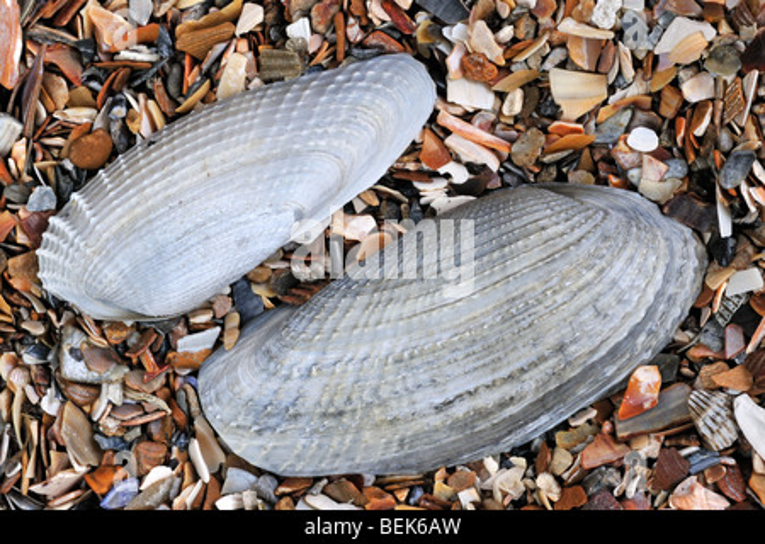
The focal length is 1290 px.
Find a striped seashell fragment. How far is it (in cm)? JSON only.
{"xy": [458, 337], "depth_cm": 15.6}
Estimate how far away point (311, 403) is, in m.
0.157
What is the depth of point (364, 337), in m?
0.156
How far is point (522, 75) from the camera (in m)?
0.159
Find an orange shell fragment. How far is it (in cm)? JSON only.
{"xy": [641, 391], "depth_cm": 16.0}
